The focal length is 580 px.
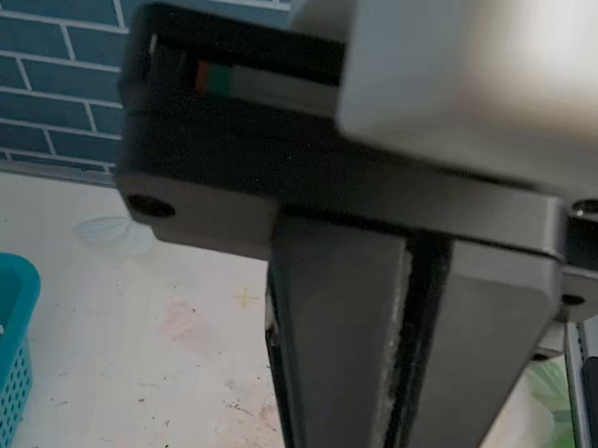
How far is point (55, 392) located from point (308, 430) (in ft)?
1.582

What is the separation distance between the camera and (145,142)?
3.34 inches

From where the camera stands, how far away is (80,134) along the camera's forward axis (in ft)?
2.429

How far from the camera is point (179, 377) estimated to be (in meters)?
0.509

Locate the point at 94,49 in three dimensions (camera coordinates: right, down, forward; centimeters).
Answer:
(-21.0, -15.8, 66.8)

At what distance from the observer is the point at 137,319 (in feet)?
1.814

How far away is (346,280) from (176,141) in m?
0.029

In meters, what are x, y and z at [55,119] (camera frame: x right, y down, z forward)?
(-0.280, -0.102, 0.731)

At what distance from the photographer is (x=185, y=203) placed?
87 mm

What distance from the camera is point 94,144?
74.7 cm

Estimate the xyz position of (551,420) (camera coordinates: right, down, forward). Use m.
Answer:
(0.226, 0.165, 0.490)

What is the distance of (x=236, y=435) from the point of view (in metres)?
0.472

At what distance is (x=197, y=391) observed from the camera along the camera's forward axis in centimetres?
50.0

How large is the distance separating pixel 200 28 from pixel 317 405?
5.2 centimetres

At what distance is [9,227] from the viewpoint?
0.632 m
